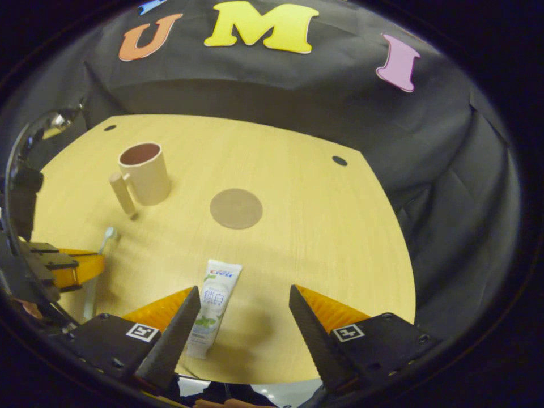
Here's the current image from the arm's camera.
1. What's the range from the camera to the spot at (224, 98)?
Estimated at 520 mm.
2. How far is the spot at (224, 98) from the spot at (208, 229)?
They're about 531 mm apart.
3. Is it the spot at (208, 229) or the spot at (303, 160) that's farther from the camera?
It's the spot at (303, 160).
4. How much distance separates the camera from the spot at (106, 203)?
It's 241 mm away.
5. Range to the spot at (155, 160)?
Looks like 214 mm.
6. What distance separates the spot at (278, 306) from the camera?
207 mm or so.
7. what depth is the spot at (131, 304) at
I'd estimate 149 mm.
